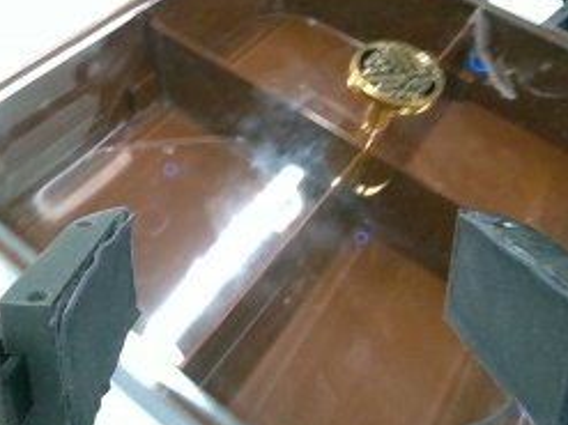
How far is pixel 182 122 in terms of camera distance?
26.5cm

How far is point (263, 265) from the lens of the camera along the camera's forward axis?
206mm

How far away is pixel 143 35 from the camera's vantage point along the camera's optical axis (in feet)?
0.792

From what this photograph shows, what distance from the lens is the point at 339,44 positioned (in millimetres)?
323

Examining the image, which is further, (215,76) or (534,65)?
(534,65)

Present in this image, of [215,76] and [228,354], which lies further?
[215,76]

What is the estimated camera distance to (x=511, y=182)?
0.278m

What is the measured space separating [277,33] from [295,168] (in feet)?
0.388

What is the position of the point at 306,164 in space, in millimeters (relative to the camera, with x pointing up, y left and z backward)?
(23, -10, -241)

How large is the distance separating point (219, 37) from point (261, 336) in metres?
0.185

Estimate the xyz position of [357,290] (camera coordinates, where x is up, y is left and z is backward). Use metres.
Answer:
(-0.035, -0.032, -0.226)

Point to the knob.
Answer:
[398, 67]

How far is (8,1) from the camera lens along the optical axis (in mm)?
306

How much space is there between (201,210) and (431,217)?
0.341ft

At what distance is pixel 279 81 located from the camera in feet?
0.969

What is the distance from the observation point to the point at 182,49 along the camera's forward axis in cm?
23.7

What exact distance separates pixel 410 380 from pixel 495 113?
176mm

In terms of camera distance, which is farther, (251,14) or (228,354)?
(251,14)
